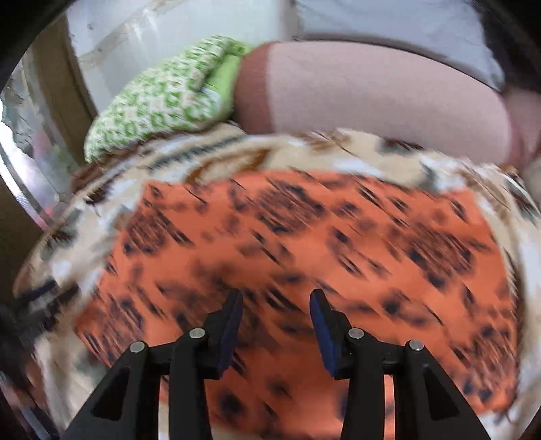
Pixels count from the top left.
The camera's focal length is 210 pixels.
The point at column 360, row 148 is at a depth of 32 cm.
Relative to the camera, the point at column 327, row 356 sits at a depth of 7 cm.
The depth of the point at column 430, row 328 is 13 cm.
